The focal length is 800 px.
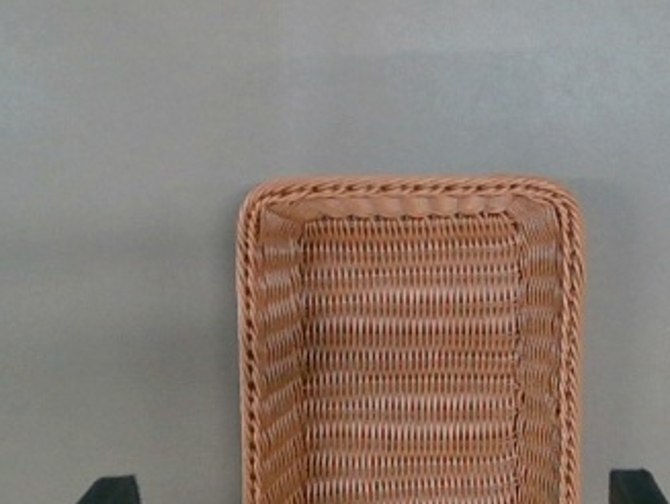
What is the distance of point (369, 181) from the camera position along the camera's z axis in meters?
0.571

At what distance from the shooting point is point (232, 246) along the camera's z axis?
0.632m

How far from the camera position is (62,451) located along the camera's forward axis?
26.39 inches

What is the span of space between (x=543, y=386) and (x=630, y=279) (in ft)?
0.354

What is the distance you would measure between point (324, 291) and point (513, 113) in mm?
201

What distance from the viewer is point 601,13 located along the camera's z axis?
573mm

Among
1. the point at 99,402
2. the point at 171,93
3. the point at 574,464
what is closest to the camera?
the point at 574,464

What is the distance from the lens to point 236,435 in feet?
2.143

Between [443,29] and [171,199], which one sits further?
[171,199]

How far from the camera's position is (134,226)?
63.9 cm

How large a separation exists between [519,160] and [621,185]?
82 millimetres

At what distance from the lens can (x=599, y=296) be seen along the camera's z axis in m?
0.605

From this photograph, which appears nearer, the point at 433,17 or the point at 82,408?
the point at 433,17

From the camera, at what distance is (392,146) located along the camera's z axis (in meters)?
0.607

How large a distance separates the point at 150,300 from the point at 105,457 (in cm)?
13.3

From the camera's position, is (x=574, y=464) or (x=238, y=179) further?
(x=238, y=179)

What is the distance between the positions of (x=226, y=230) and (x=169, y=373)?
0.124 m

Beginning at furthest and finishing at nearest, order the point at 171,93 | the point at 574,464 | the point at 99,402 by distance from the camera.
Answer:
the point at 99,402
the point at 171,93
the point at 574,464

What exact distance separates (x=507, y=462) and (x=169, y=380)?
276 millimetres

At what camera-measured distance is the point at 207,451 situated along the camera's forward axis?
0.658m

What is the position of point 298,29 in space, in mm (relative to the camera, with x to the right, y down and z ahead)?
(-27, -170, 602)

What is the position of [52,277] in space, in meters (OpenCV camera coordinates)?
(-0.219, 0.019, 0.651)

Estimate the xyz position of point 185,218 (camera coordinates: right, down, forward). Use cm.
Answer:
(-11.4, -2.7, 63.3)
